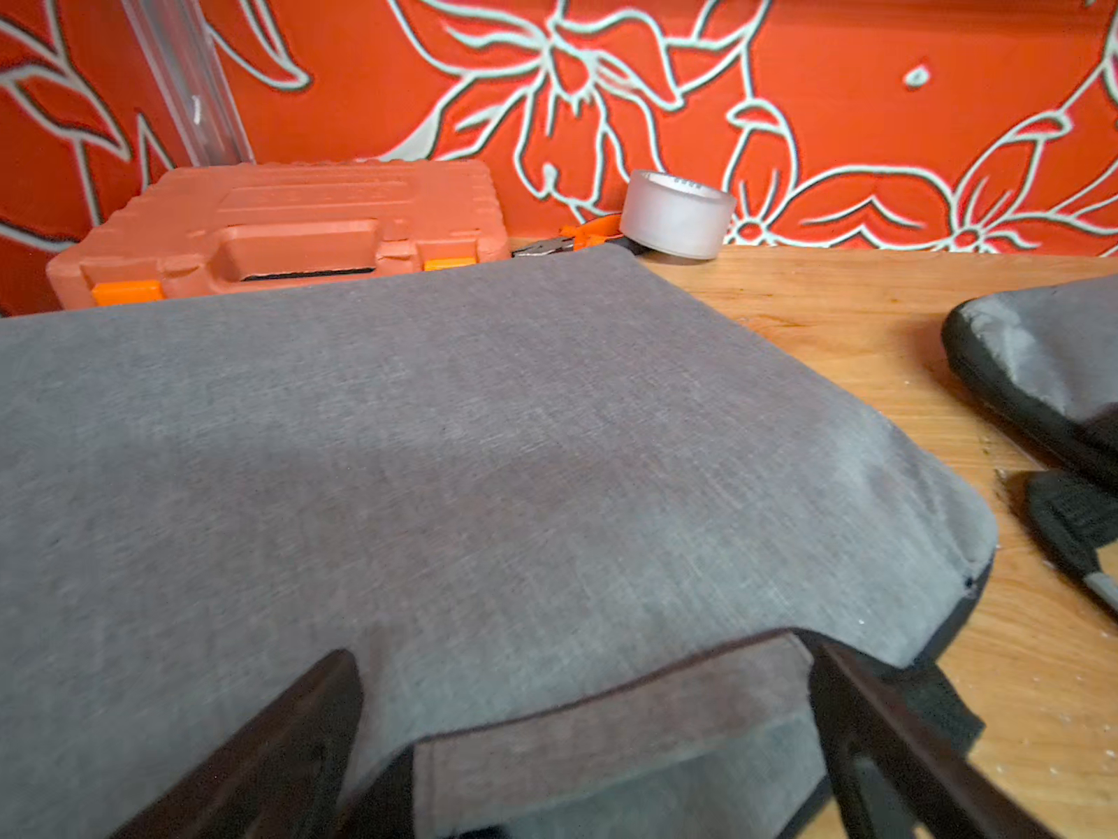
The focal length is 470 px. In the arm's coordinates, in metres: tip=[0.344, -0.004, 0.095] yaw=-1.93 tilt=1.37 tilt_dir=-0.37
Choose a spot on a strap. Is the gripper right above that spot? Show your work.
Strap: at (625, 726)
Where the gripper would land: (575, 719)
Error right in the image ≈ 0.012 m
Error up in the image ≈ -0.001 m
Image right, in the arm's axes = (cos(yaw), sin(yaw)) = (cos(-1.93), sin(-1.93)) = (-0.352, -0.936)
Image up, in the arm's axes = (-sin(yaw), cos(yaw)) = (0.936, -0.352)
Move = error right * image right + error up * image up = 0.012 * (-0.352, -0.936) + (-0.001) * (0.936, -0.352) = (-0.005, -0.011) m
New position = tip + move = (0.344, -0.004) + (-0.005, -0.011) = (0.339, -0.015) m
Distance to move = sqrt((-0.005)^2 + (-0.011)^2) = 0.012 m
Lined up (within 0.02 m)? 0.012 < 0.02, so yes
